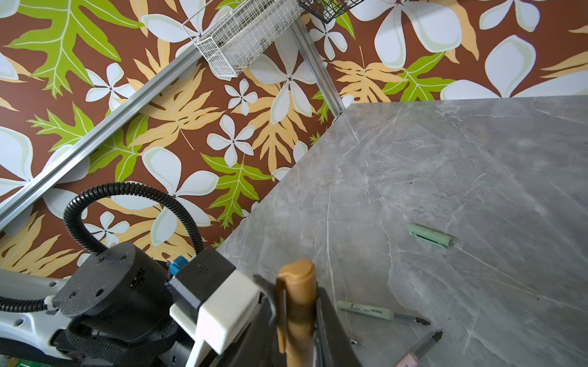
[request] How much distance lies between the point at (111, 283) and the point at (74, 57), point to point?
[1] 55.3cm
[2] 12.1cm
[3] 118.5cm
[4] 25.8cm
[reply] [1]
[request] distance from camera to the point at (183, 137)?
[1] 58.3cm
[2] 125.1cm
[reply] [1]
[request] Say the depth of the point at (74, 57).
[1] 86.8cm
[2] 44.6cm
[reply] [2]
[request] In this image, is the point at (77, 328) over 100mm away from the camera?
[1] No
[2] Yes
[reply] [2]
